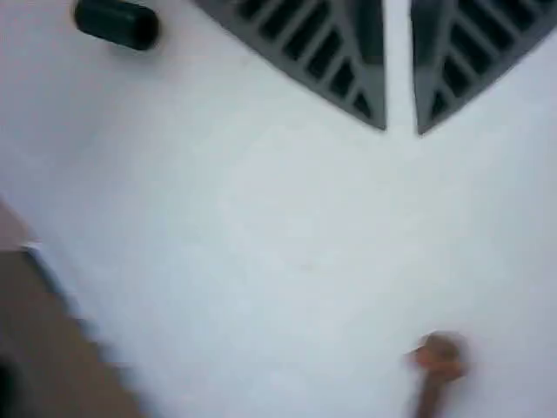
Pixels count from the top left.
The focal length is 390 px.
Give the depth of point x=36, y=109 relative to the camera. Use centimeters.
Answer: Approx. 22.2 centimeters.
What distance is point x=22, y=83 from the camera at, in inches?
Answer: Approx. 8.6 inches.
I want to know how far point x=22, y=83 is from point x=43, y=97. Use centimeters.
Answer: Approx. 1.3 centimeters.
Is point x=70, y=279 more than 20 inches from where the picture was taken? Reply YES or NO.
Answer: NO.
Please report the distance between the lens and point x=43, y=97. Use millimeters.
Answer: Approx. 223 millimeters.
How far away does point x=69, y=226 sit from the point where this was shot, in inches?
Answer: Approx. 9.1 inches.
